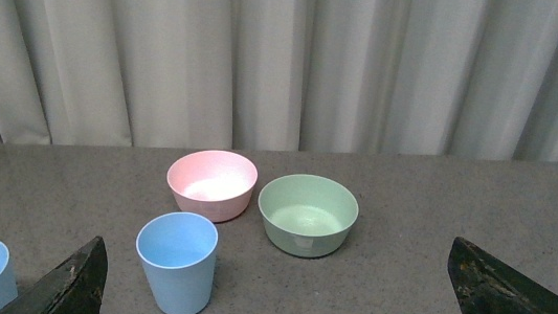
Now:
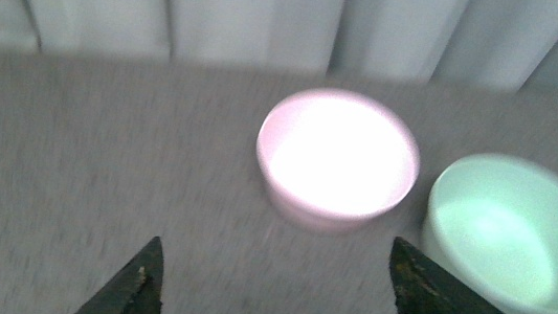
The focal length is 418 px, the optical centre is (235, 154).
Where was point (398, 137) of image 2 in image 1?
[252, 168]
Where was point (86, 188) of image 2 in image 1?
[69, 209]
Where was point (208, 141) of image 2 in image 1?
[147, 184]
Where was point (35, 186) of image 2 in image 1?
[39, 209]
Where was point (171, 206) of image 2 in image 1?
[119, 215]
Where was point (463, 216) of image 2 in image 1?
[292, 210]
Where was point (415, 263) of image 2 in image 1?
on the gripper
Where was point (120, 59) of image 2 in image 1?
[100, 147]
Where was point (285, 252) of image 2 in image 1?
hidden
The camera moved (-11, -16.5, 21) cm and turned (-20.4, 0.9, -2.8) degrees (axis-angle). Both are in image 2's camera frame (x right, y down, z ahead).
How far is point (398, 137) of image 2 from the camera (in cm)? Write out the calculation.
Match in image 1: (252, 168)
Lens distortion: small
Without the rotation = (252, 168) rotated by (20.4, -0.9, 2.8) degrees = (249, 15)
Parallax in x = 249 - 398 = -149 px
Pixels from centre = 249 - 235 = 14 px
Depth = (focal length * move right - pixels from centre * move ahead) / parallax = (418 * (-11) - 14 * 21) / (-149) = (-4598 - 294) / (-149) = -4892 / (-149) = 32.8 cm
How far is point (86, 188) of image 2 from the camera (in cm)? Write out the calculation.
Match in image 1: (69, 209)
Lens distortion: small
Without the rotation = (69, 209) rotated by (20.4, -0.9, 2.8) degrees = (59, 49)
Parallax in y = 49 - 188 = -139 px
Pixels from centre = 49 - 154 = -105 px
Depth = (focal length * move down - pixels from centre * move ahead) / parallax = (418 * (-16.5) - (-105) * 21) / (-139) = (-6897 - (-2205)) / (-139) = -4692 / (-139) = 33.8 cm
